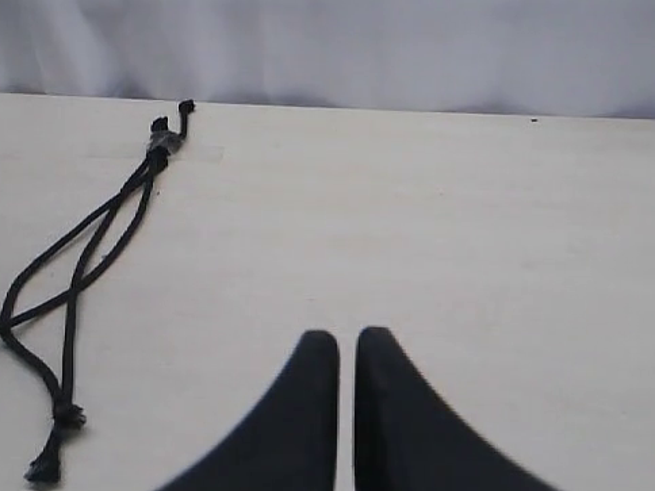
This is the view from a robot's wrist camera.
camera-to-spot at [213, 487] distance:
0.067 m
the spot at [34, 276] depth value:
0.528 m
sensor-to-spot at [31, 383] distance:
0.445 m
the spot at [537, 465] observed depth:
0.394 m
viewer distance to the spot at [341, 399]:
0.431 m
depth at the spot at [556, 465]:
0.394 m
